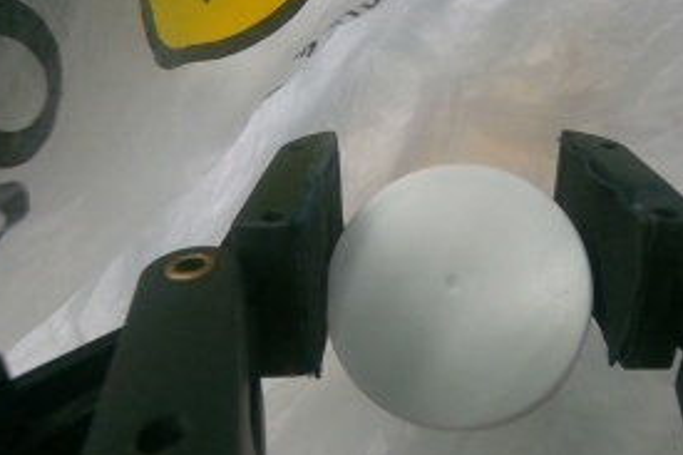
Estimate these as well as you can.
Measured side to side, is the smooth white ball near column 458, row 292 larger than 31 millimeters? yes
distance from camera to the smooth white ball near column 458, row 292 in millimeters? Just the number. 93
